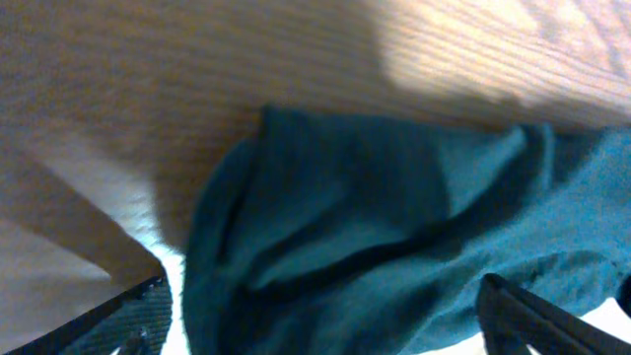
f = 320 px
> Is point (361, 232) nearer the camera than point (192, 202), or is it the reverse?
Point (192, 202).
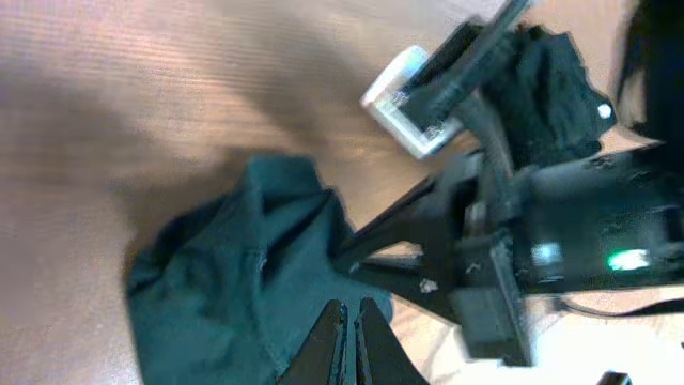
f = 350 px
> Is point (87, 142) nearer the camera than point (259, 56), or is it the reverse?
Point (87, 142).
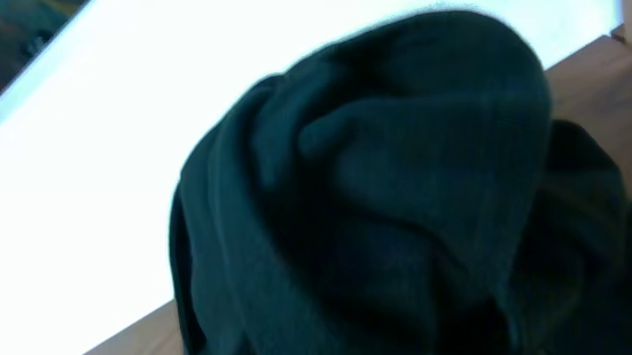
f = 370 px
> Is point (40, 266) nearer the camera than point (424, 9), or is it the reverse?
Point (424, 9).
